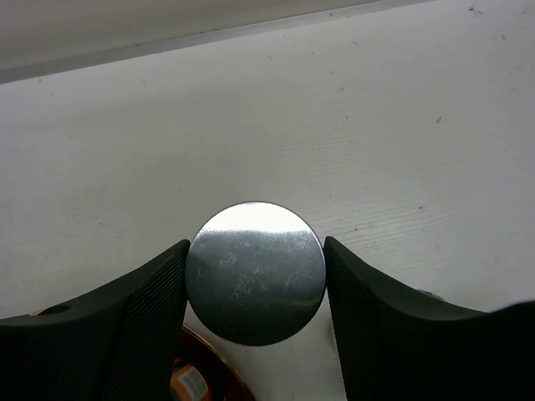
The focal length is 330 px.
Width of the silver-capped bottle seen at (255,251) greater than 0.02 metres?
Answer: Yes
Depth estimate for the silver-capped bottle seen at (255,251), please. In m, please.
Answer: 0.132 metres
